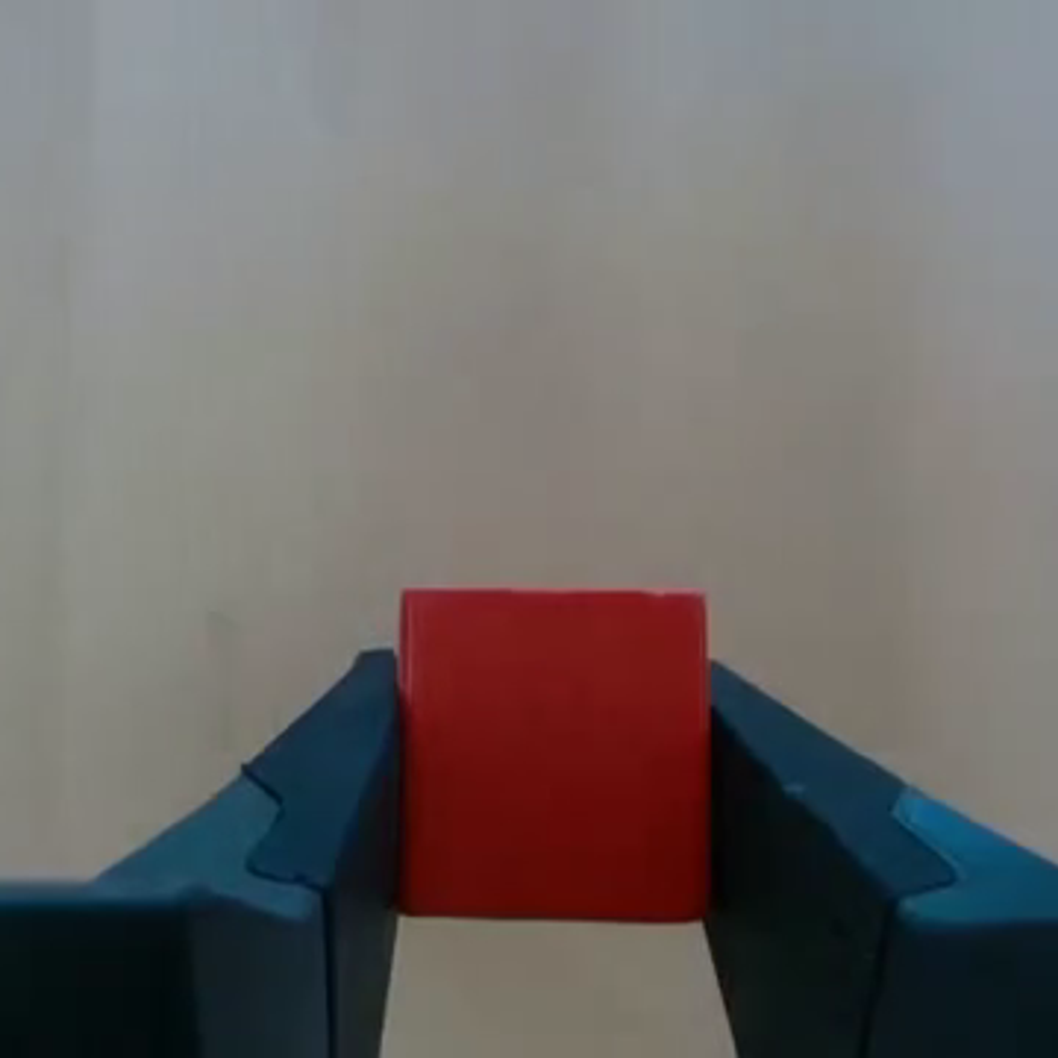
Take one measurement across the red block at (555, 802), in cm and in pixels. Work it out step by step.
Physical span ~ 2.9 cm
Endpoints: (555, 592), (555, 918)
Apparent span = 918 - 592 = 326 px
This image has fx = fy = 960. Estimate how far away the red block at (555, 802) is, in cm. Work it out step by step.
Distance from the camera = focal length * physical span / apparent span = 960 * 2.9 / 326 = 8.5 cm
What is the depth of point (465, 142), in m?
0.169
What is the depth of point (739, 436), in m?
0.165
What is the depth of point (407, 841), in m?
0.085
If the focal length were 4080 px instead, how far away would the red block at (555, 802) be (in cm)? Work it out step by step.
Distance from the camera = focal length * physical span / apparent span = 4080 * 2.9 / 326 = 36.3 cm
